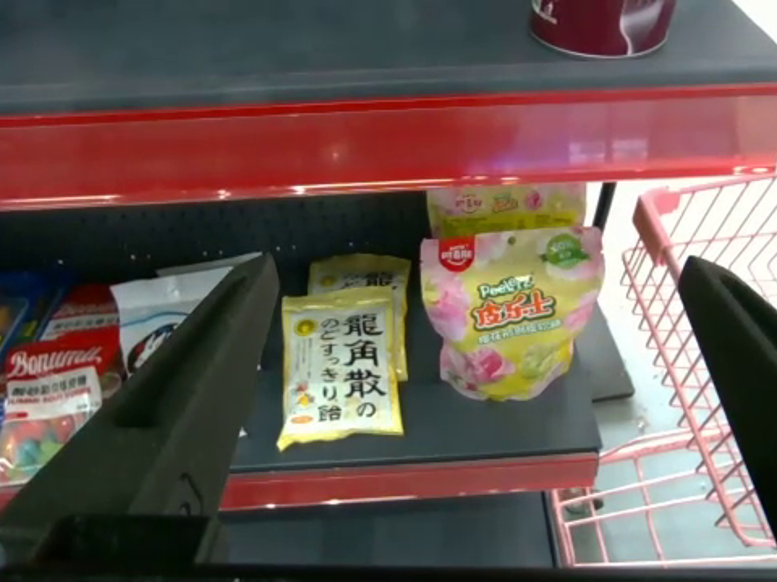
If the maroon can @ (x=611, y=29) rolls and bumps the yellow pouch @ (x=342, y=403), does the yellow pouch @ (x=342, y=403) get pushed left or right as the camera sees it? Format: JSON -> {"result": "left"}
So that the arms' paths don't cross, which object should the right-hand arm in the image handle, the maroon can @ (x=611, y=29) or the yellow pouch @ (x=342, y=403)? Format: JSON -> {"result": "the maroon can"}
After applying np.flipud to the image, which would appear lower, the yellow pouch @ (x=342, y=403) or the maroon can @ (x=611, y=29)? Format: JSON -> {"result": "the maroon can"}
